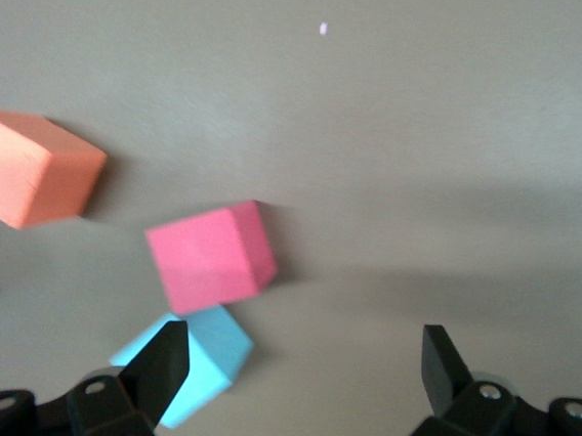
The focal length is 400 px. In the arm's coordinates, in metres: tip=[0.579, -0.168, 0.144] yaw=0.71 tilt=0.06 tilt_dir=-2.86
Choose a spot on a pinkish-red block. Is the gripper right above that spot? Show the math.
Pinkish-red block: at (212, 256)
Spot straight below the gripper: (329, 261)
Offset right in the image ≈ -0.072 m
Offset up in the image ≈ 0.018 m
Image right, in the arm's axes = (cos(yaw), sin(yaw)) = (cos(0.71), sin(0.71)) = (0.758, 0.652)
Image up, in the arm's axes = (-sin(yaw), cos(yaw)) = (-0.652, 0.758)
Move = offset right × image right + offset up × image up = -0.072 × (0.758, 0.652) + 0.018 × (-0.652, 0.758) = (-0.066, -0.033) m
Target = tip + move = (0.579, -0.168) + (-0.066, -0.033) = (0.513, -0.201) m
Length of the move = √((-0.066)² + (-0.033)²) = 0.074 m
Lined up (within 0.02 m)? 0.074 ≥ 0.02, so no
